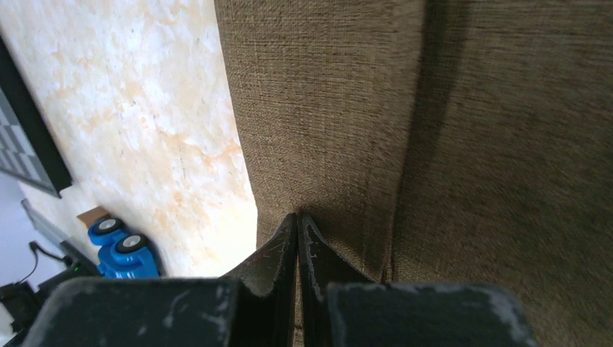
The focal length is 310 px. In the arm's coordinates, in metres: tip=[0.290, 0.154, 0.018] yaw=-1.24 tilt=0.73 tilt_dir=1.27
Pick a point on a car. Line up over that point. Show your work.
Car: pixel (126, 258)
Spot straight below the gripper: (298, 218)
Gap right in the image ≈ -0.183 m
Gap up in the image ≈ -0.108 m
Image right, in the arm's axes = (cos(yaw), sin(yaw)) = (cos(-1.24), sin(-1.24)) = (0.325, -0.946)
Image up, in the arm's axes = (-sin(yaw), cos(yaw)) = (0.946, 0.325)
Move = gap right × image right + gap up × image up = -0.183 × (0.325, -0.946) + (-0.108) × (0.946, 0.325) = (-0.162, 0.138) m
Target = tip + move = (0.290, 0.154) + (-0.162, 0.138) = (0.128, 0.292) m
Length of the move = √((-0.162)² + 0.138²) = 0.213 m
Lined up already (within 0.02 m)? 0.213 ≥ 0.02, so no
